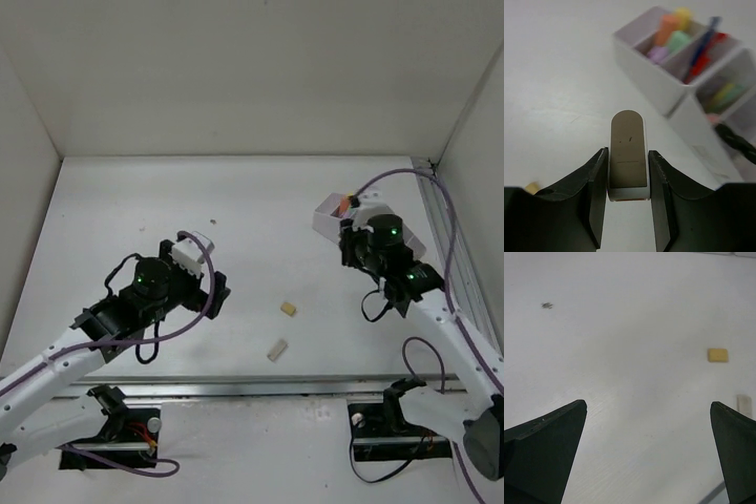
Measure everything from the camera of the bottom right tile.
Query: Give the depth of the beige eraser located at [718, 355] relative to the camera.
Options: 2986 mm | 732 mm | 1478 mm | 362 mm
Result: 362 mm
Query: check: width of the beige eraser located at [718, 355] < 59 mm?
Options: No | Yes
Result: Yes
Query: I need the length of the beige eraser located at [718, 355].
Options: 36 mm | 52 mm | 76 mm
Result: 36 mm
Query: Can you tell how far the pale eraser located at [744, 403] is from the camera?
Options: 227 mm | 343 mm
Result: 343 mm
